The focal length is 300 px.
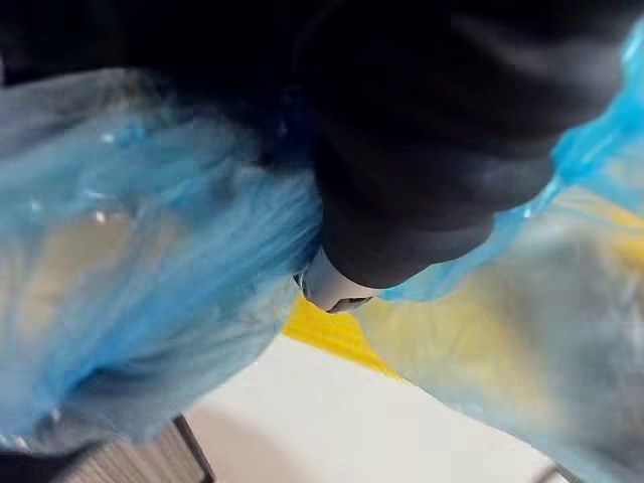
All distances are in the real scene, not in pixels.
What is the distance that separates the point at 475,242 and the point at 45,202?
0.444 ft

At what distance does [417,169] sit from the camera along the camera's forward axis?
0.224 ft

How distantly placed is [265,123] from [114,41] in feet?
0.127

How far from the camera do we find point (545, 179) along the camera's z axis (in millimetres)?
73

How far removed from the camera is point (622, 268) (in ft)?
0.524

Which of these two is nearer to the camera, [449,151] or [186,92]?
[449,151]

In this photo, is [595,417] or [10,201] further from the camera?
[595,417]

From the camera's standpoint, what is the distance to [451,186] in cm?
6.8

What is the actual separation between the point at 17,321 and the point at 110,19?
0.281 ft

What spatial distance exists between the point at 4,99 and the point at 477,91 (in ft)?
0.355

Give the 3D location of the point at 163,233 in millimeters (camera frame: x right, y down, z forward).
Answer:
(-55, -6, 100)

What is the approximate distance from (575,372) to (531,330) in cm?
4.3

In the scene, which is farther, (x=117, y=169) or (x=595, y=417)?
(x=595, y=417)

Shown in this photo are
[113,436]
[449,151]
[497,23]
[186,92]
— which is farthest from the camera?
[113,436]

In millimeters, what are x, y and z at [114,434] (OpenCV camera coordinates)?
(-87, 74, 123)

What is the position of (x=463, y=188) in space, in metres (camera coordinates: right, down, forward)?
(0.030, -0.014, 0.068)

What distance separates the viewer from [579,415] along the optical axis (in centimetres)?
13.4

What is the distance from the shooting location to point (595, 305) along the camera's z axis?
16.2 centimetres

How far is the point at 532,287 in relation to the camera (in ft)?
0.567

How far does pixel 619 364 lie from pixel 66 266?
0.221 metres

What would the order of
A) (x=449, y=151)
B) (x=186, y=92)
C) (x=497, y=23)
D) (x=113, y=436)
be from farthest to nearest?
(x=113, y=436) → (x=186, y=92) → (x=449, y=151) → (x=497, y=23)

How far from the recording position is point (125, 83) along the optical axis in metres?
0.085

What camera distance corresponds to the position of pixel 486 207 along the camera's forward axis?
0.074 m
